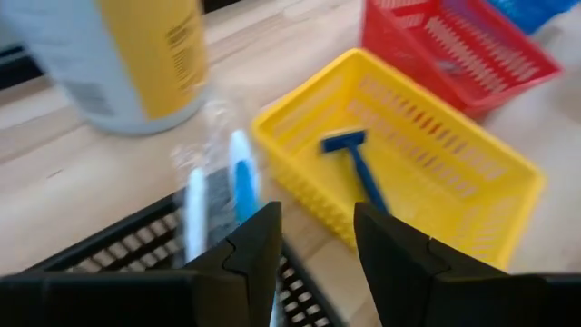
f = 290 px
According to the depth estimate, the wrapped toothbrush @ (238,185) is 5.9 in from the camera.
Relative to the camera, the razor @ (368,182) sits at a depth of 8.3 in.
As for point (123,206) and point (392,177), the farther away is point (392,177).
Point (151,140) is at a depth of 8.8 in.
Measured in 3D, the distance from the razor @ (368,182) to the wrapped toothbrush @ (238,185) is 4.0 in.
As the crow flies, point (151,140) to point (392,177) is 7.5 in.
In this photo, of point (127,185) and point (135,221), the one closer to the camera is point (135,221).
